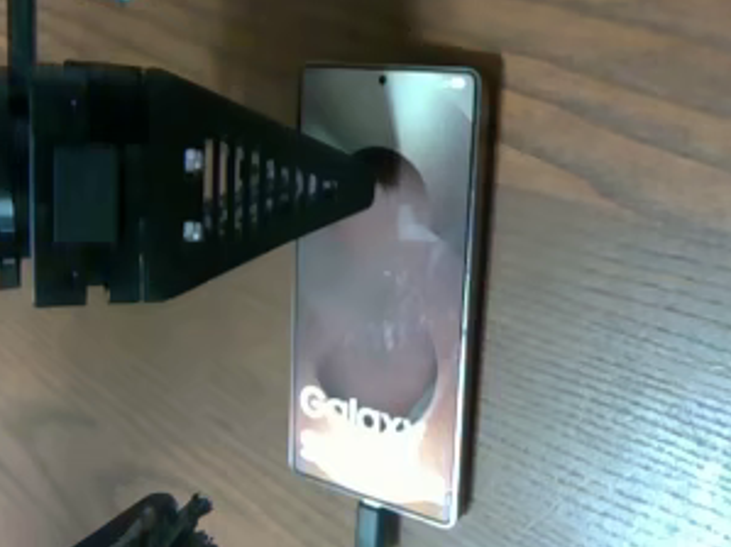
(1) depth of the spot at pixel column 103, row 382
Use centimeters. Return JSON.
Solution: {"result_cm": 45.4}
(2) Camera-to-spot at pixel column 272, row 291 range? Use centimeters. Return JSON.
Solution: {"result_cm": 35.0}
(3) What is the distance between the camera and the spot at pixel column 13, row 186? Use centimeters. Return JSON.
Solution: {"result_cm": 23.3}
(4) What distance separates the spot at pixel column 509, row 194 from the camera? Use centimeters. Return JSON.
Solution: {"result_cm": 26.0}
